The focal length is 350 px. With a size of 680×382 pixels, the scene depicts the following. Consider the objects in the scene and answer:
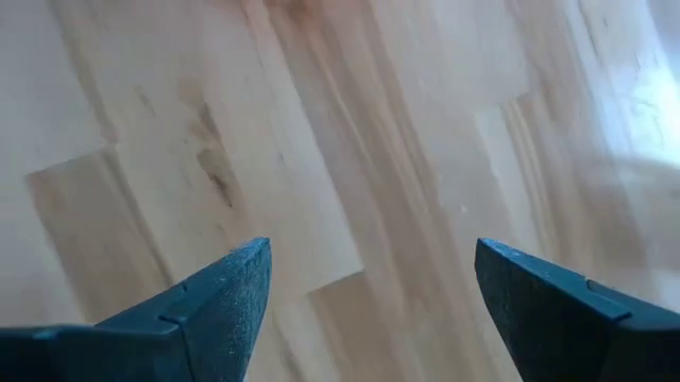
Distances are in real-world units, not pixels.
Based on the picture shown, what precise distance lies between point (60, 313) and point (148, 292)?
3.9cm

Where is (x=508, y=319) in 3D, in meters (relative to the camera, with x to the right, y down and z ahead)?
(0.042, 0.033, 0.089)

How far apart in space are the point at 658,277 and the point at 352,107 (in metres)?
0.21

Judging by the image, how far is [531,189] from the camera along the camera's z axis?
198 mm

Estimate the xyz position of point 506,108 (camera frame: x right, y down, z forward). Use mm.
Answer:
(92, -47, 196)

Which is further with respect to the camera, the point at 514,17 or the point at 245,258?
the point at 514,17

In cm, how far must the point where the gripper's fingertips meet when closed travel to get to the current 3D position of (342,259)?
7.4

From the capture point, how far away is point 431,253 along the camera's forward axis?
0.19 meters

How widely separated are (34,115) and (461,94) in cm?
21.3

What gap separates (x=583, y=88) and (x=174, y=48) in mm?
230

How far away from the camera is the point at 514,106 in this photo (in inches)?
7.75

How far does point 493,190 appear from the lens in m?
0.19

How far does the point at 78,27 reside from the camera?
16.2 cm

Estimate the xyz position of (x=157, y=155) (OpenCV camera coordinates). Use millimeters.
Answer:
(-92, -18, 167)

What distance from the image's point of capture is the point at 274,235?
17.5cm

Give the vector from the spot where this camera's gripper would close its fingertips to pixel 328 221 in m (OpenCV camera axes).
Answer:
(-0.019, -0.003, 0.070)

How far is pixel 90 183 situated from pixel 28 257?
1.70 inches

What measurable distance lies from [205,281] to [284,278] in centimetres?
10.3

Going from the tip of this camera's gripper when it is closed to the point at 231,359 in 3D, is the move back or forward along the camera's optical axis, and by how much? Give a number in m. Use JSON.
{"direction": "back", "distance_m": 0.032}

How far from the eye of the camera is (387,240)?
18.4cm

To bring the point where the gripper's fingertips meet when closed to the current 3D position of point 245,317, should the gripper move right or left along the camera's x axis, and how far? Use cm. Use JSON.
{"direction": "left", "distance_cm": 3.5}

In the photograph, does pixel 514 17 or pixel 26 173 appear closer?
pixel 26 173

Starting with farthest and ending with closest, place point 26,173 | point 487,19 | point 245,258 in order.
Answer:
point 487,19
point 26,173
point 245,258

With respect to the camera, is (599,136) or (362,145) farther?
(599,136)

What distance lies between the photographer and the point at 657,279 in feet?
0.69

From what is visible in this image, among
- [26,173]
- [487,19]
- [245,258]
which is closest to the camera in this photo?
[245,258]

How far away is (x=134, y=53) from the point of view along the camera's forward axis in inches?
6.53
